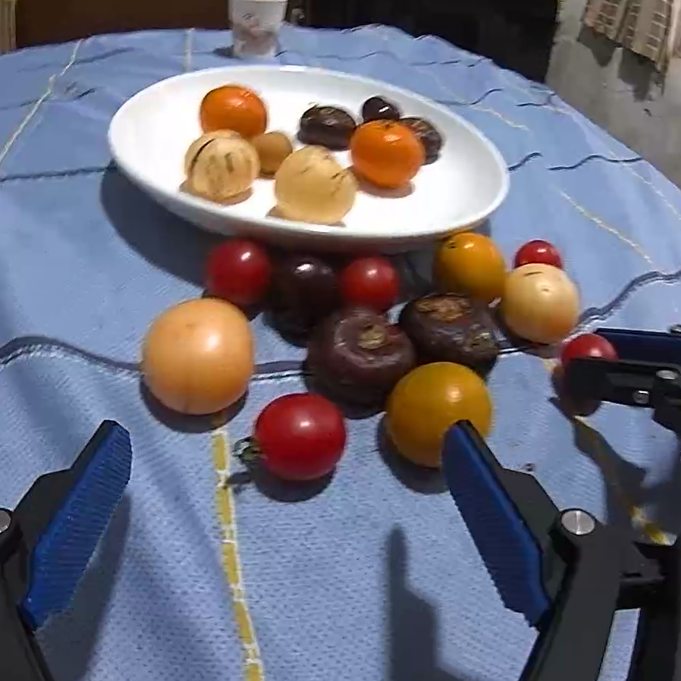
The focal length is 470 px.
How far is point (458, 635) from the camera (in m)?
0.111
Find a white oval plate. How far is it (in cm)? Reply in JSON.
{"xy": [453, 195], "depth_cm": 28.4}
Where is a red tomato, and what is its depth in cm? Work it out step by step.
Pixel: (298, 431)
Edges: (253, 437), (345, 437)
Apparent size = 345 - 253 = 92 px
True size: about 2.9 cm
Depth = focal length * true size / apparent size = 470 * 2.9 / 92 = 14.8 cm
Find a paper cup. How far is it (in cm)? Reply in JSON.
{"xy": [255, 14], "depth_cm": 46.6}
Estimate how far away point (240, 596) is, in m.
0.118
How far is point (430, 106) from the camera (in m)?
0.342
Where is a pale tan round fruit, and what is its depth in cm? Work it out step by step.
Pixel: (315, 191)
Edges: (274, 177), (356, 191)
Apparent size = sqrt((356 - 274)^2 + (191 - 177)^2) = 83 px
True size: about 4.0 cm
Depth = focal length * true size / apparent size = 470 * 4.0 / 83 = 22.7 cm
